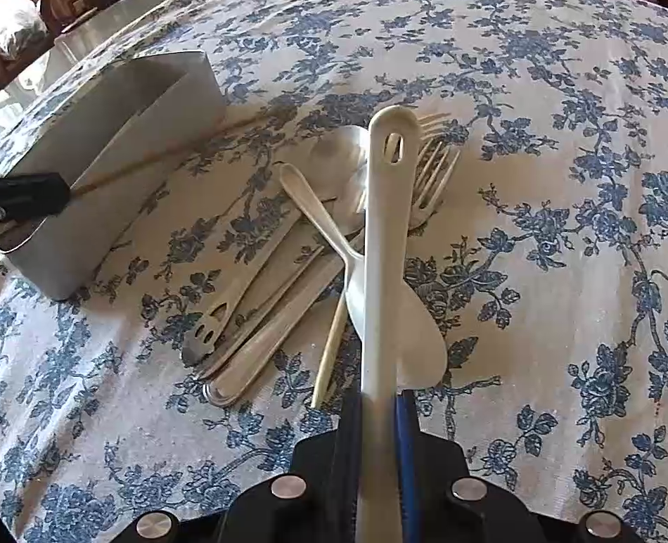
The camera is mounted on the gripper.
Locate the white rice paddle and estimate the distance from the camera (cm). (391, 245), 12.1 centimetres
